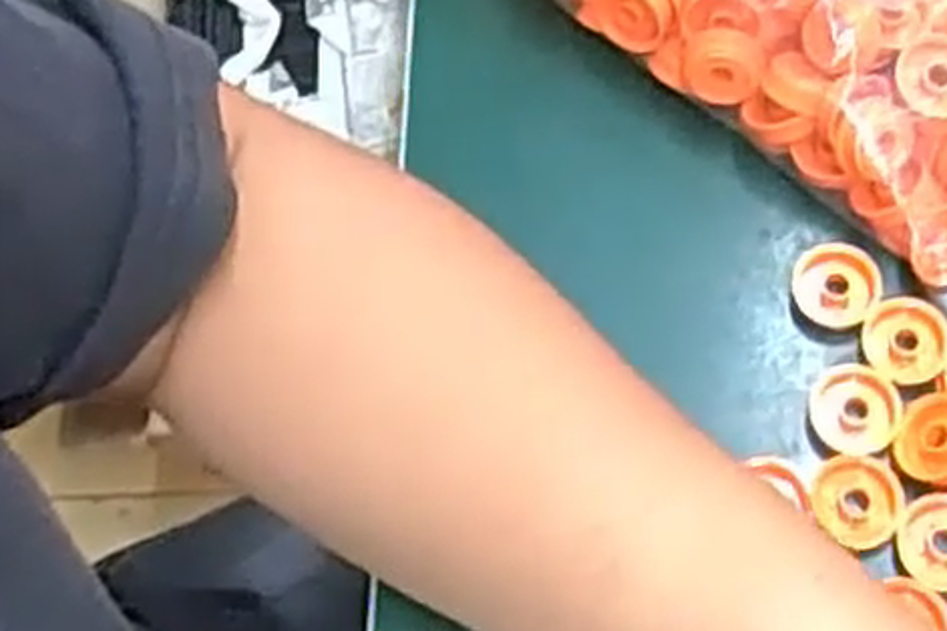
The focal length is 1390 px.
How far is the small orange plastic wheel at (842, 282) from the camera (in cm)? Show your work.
Edge pixels: (789, 288), (883, 288)
Actual size ≈ 2.8 cm
Apparent size = 883 - 789 = 94 px
Distance from the camera = focal length * actual size / apparent size = 1390 * 2.8 / 94 = 41.4 cm
